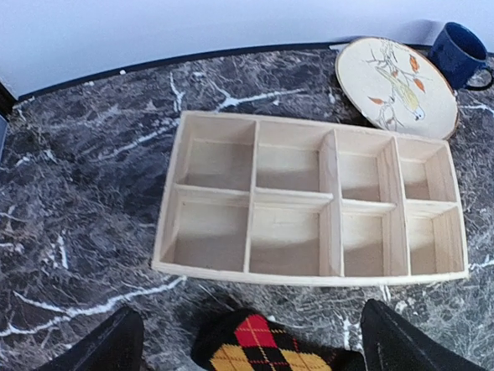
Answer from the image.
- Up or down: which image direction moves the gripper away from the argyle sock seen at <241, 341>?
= up
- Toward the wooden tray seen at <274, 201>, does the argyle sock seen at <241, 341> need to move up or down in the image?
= up
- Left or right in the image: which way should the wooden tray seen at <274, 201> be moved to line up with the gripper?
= left
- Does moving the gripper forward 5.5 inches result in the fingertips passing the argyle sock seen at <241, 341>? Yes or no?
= Yes.
